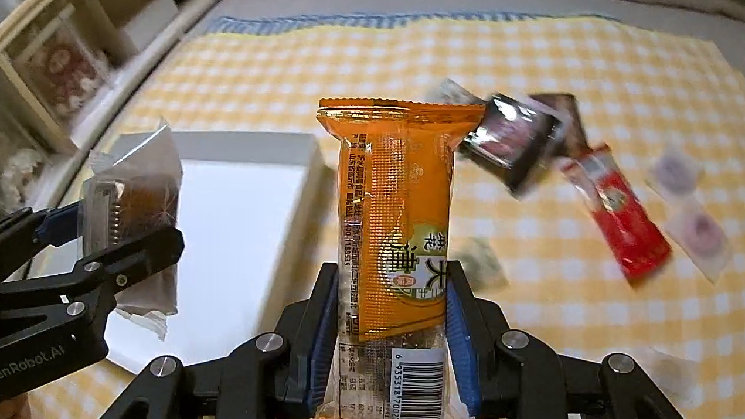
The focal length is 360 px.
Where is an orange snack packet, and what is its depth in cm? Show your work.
Pixel: (397, 147)
Opposite edges: (387, 336), (401, 101)
Size in the image = sqrt((401 - 387)^2 + (336 - 101)^2) = 235 px
Real size: about 7.7 cm
Depth = focal length * real size / size in the image = 360 * 7.7 / 235 = 11.8 cm
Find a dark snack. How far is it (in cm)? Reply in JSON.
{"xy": [507, 142], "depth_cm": 32.2}
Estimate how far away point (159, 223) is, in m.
0.151
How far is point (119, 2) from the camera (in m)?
0.595
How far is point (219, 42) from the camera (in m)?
0.569
